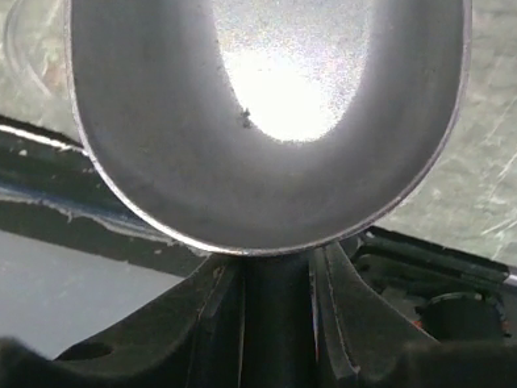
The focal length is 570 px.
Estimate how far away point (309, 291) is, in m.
0.117
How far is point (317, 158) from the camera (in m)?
0.138
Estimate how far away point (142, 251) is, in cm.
45.2
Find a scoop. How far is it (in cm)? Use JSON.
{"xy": [267, 36], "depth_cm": 13.7}
